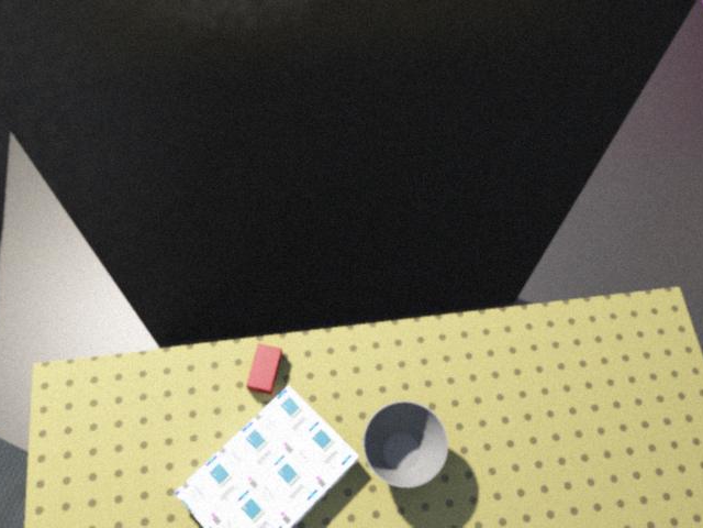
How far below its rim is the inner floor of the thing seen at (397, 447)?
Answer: 0.055 m
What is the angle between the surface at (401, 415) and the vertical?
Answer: 28°
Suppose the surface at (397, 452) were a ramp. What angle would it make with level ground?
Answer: 0°
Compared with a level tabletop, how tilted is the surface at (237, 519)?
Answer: 0°
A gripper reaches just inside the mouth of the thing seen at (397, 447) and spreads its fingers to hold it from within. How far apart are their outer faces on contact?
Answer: 0.105 m
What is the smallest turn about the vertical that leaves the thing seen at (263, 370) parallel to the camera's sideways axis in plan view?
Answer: 78°
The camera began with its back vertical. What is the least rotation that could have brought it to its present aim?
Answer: 65°
